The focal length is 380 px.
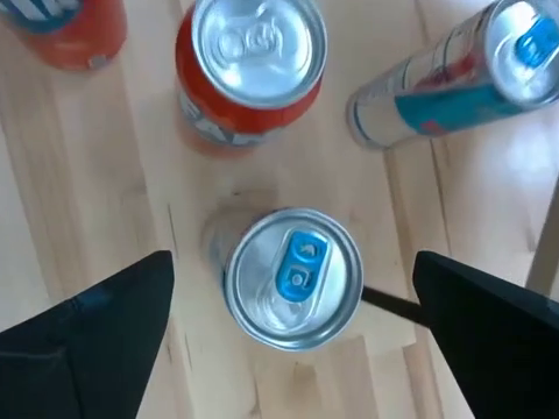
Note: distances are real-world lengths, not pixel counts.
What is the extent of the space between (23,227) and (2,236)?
0.013 meters

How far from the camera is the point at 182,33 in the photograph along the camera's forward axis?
5.76 inches

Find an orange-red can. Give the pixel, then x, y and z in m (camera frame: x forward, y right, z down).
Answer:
(250,70), at (0.144, -0.011, -0.053)

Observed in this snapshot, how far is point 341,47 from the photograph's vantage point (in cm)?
28.6

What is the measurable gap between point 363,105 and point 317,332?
6.87 inches

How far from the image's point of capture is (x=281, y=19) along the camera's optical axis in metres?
0.147

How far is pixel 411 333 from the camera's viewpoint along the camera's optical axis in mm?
302

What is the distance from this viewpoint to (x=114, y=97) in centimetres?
24.3

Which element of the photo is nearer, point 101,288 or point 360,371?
point 101,288

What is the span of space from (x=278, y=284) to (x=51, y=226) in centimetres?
17.4

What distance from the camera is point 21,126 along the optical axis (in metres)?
0.228

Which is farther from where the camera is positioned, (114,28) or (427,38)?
(427,38)

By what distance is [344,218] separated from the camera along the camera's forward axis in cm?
28.7

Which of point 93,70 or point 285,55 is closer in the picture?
point 285,55

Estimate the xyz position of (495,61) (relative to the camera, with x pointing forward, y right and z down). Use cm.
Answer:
(16.3, 9.3, -6.4)

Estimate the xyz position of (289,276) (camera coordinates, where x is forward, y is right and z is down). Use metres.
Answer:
(0.137, 0.003, 0.024)

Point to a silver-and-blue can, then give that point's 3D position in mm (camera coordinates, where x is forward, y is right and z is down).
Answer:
[294,277], at (137, 5, 25)

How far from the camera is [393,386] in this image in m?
0.297

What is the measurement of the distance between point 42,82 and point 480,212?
1.116 feet
